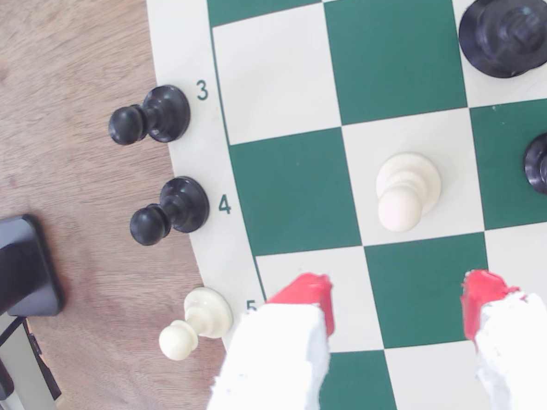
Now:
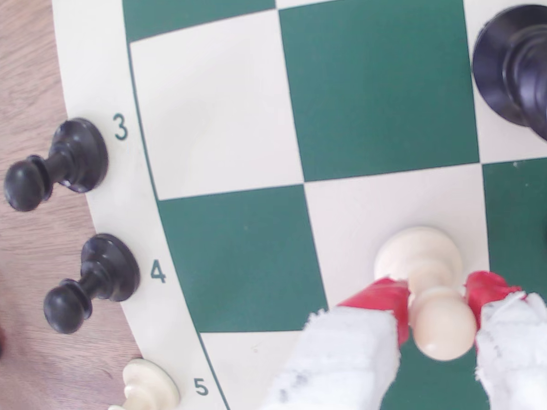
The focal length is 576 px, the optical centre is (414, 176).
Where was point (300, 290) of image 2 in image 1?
[336, 212]
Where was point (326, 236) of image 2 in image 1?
[358, 167]
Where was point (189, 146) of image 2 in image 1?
[256, 103]
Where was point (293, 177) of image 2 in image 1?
[333, 122]
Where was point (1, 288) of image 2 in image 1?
[75, 238]
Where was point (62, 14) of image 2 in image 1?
[154, 8]
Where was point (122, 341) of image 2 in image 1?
[186, 273]
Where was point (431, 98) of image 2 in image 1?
[431, 62]
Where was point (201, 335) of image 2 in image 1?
[256, 258]
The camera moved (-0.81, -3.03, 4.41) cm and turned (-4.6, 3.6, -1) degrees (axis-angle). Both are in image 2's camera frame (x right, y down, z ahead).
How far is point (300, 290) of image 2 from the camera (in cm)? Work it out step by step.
Match in image 1: (336, 212)
Lens distortion: too large to triangulate
Estimated depth ~ 13.0 cm
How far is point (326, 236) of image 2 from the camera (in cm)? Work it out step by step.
Match in image 1: (358, 167)
Lens distortion: small
Without the rotation = (358, 167) rotated by (4.6, -3.6, 1) degrees = (321, 119)
Shift in y = 119 - 236 = -117 px
Pixels from centre = 119 - 176 = -57 px
Depth = (focal length * move down - pixels from centre * move ahead) / shift = (576 * (-3.03) - (-57) * 4.41) / (-117) = (-1745.28 - (-251.37)) / (-117) = -1493.91 / (-117) = 12.8 cm
